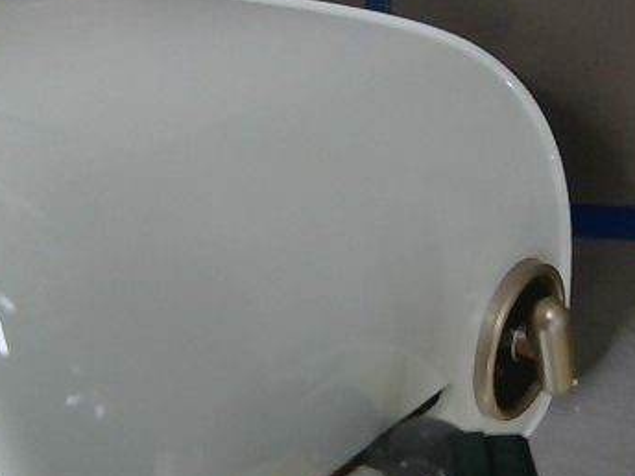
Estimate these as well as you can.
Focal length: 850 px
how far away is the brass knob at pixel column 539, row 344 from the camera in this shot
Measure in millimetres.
~186 millimetres
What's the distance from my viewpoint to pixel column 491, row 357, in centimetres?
~18.4 centimetres
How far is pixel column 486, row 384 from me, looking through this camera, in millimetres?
~184 millimetres
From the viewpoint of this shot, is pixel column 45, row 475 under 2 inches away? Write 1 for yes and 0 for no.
0
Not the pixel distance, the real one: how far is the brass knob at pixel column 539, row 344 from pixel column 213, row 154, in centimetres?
~8.3 centimetres
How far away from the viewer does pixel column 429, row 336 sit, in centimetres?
~17.4 centimetres
